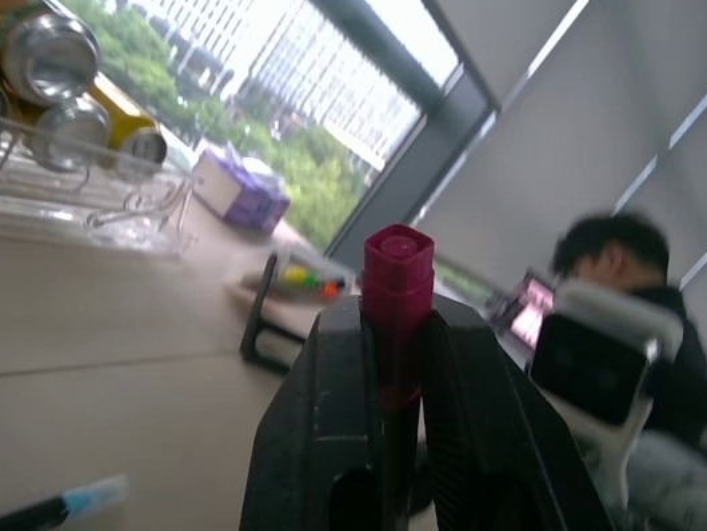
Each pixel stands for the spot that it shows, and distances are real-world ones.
Euclidean the spot at (623,488)–the spot at (664,374): 0.048 meters
closer: the spot at (192,346) or the spot at (298,66): the spot at (192,346)
range offset the spot at (283,224) behind the spot at (664,374): 0.675 meters
